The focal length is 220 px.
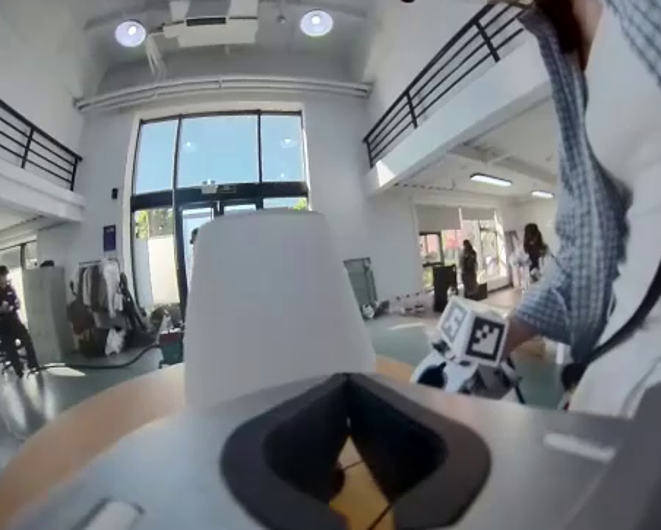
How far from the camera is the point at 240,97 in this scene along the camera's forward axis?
10.838ft

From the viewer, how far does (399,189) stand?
406.7 centimetres

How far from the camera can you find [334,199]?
3.818 m

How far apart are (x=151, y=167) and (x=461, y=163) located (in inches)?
204.87

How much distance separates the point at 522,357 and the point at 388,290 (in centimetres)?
257.6

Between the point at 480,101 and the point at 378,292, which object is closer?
the point at 480,101

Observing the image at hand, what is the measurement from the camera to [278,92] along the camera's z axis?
345.4 centimetres

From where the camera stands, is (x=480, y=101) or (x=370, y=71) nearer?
(x=480, y=101)

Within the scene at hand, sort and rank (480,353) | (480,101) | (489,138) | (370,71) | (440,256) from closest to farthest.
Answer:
(480,353) < (480,101) < (489,138) < (370,71) < (440,256)

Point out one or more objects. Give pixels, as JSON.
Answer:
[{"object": "lamp", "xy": [271, 311]}]

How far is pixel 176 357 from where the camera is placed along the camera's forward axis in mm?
2154

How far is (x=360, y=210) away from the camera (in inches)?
153.99

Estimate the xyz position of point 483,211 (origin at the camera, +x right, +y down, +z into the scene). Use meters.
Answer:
(3.678, -1.305, 4.579)

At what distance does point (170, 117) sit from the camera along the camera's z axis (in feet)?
10.510

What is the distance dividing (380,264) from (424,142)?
2.191 meters

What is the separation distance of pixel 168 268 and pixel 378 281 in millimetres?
3719

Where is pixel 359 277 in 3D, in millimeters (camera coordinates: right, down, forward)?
(506, 221, 3857)

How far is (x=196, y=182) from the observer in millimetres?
3434
